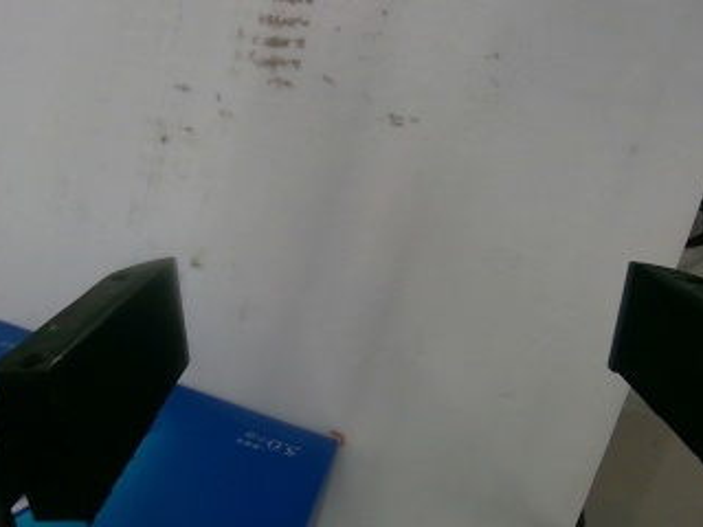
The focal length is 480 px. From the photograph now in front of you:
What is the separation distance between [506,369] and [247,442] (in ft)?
0.489

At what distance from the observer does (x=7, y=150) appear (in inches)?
11.65

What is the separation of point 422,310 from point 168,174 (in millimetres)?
169

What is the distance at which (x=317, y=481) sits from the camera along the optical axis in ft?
0.798

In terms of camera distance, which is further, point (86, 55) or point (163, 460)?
point (86, 55)

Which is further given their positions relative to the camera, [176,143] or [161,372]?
[176,143]

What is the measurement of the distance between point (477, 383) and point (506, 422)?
0.092 feet

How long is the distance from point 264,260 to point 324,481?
0.125 metres

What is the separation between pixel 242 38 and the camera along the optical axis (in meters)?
0.265

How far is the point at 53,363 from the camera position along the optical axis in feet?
0.207

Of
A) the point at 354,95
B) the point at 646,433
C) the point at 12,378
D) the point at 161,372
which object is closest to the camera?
the point at 12,378

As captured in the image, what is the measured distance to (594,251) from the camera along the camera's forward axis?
25.2cm

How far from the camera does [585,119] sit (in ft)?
0.802

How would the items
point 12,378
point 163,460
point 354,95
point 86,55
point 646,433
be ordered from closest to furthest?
point 12,378, point 163,460, point 354,95, point 86,55, point 646,433

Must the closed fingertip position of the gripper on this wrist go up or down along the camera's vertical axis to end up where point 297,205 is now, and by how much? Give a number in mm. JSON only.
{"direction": "up", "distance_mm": 40}

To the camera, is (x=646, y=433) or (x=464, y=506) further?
(x=646, y=433)

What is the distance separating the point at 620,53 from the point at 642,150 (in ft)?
0.163

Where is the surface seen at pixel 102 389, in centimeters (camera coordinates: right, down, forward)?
(-3.9, 2.0, 7.3)

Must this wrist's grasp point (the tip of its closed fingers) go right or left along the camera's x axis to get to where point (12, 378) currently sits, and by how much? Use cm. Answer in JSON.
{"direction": "left", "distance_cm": 5.4}

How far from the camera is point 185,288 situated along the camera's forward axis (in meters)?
0.288

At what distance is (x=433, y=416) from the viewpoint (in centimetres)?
27.4

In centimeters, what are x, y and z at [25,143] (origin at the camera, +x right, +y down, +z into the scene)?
(-20.4, -7.5, 29.3)

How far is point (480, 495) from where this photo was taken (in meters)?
0.276

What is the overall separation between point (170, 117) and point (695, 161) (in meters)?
0.284

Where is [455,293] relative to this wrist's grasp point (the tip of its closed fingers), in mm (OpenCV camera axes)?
(48, 10, 152)

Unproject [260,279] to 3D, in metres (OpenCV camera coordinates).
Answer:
(-0.054, 0.010, 0.280)

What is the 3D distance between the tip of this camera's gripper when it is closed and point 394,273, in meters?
0.156
